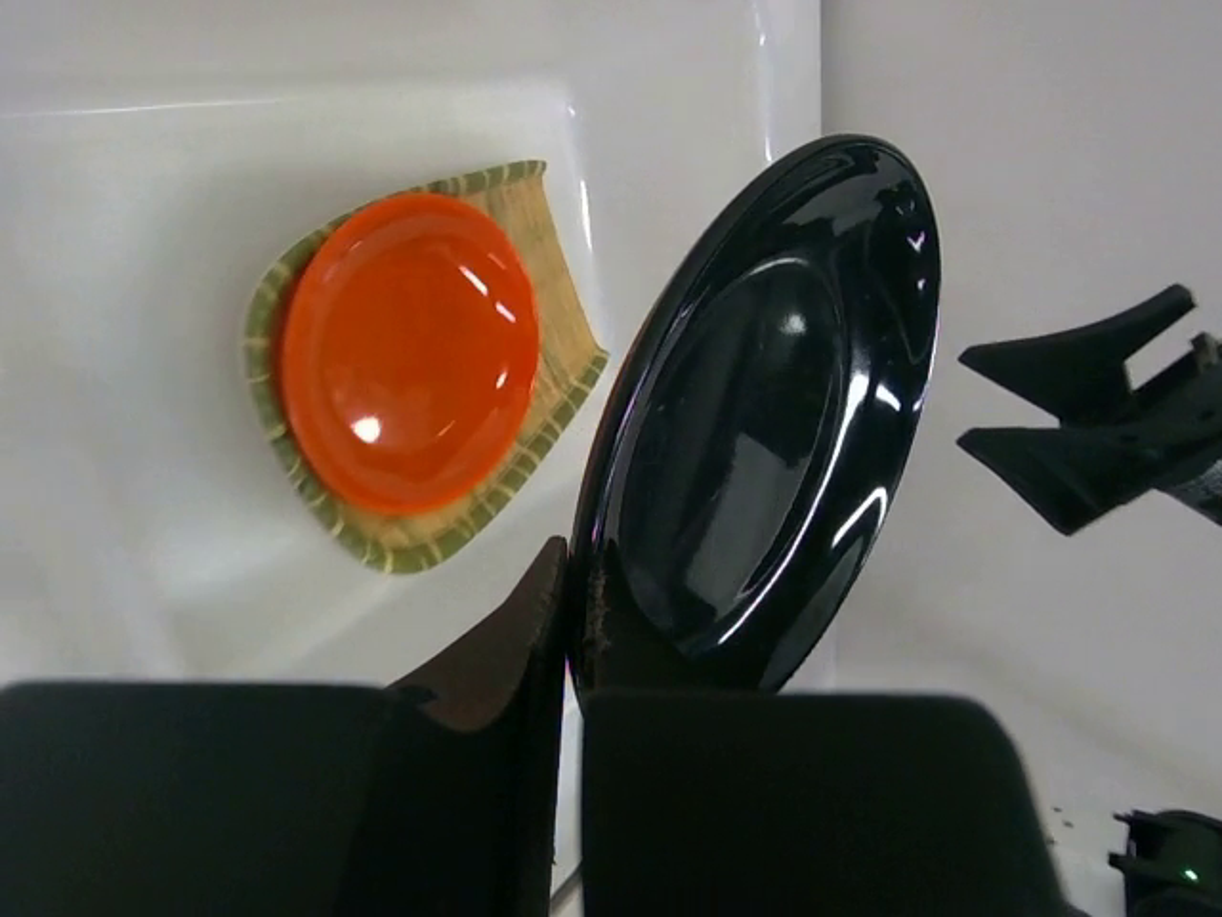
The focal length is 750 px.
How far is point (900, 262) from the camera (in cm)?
19.4
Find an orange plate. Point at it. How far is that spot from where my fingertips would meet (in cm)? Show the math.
Where the fingertips would meet: pixel (580, 549), depth ~ 14.9 cm
Orange plate: pixel (409, 348), depth ~ 35.2 cm
Forward = object depth - fingertip depth = 35.2 - 14.9 = 20.3 cm
Right of the fingertips ~ -8.9 cm
Down from the fingertips ~ -7.2 cm
Straight-line distance = sqrt(forward**2 + right**2 + down**2) = sqrt(20.3**2 + (-8.9)**2 + (-7.2)**2) = 23.3 cm
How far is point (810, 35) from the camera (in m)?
0.714
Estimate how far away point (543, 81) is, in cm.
43.7
